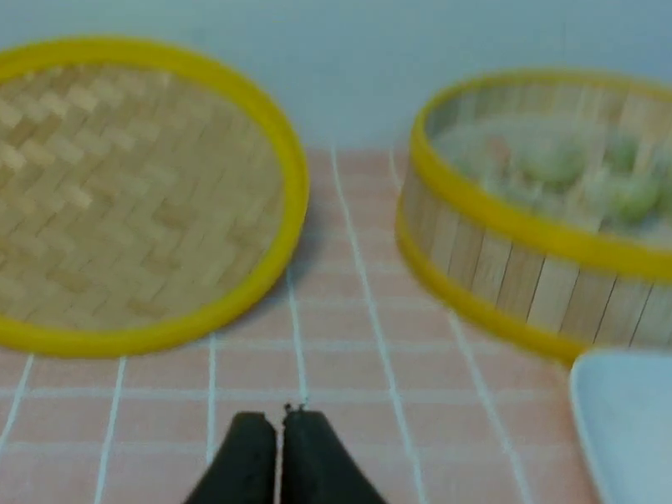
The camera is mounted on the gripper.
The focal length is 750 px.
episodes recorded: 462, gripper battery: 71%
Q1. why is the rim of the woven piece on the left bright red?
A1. it isn't red, the rim of that woven piece is yellow.

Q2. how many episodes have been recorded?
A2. 462 episodes have been recorded.

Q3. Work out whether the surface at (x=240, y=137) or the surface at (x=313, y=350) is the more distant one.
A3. the surface at (x=240, y=137)

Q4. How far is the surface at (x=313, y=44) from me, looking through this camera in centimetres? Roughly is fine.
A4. roughly 59 centimeters

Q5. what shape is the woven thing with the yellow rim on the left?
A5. round

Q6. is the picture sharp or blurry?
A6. a bit blurry

